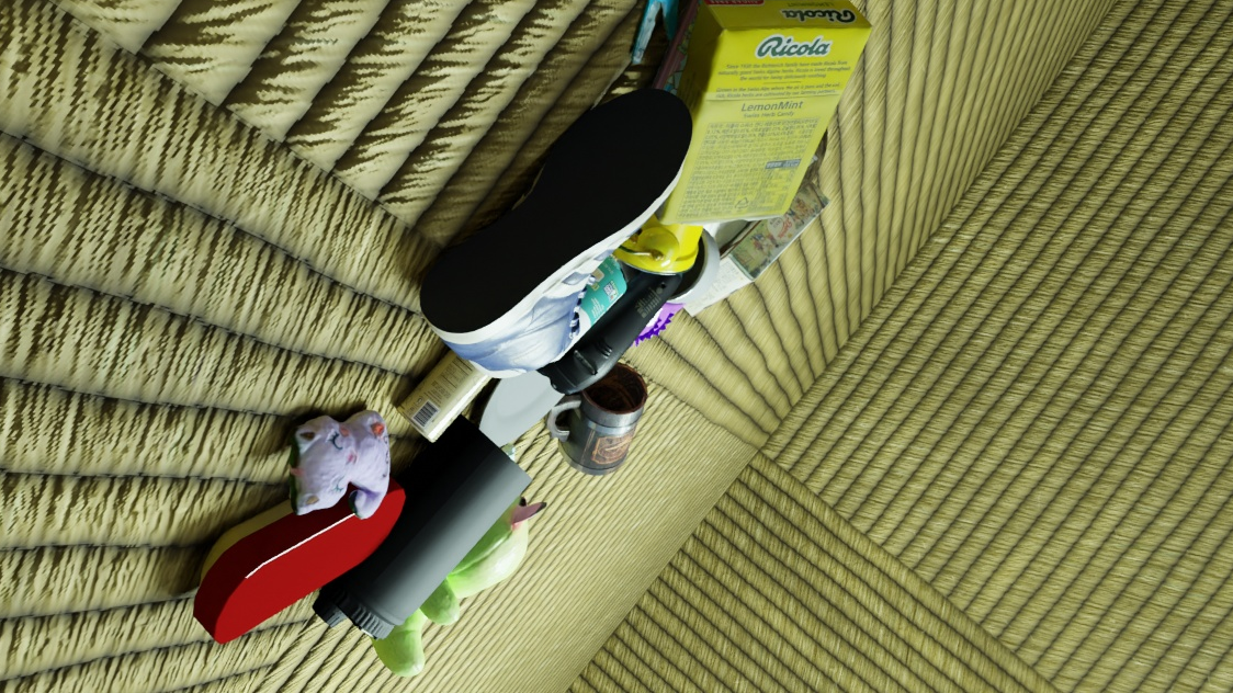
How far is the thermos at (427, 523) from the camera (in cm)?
84.3
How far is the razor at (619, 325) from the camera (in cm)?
87.7
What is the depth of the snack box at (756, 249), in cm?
110.7
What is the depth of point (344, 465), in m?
0.671
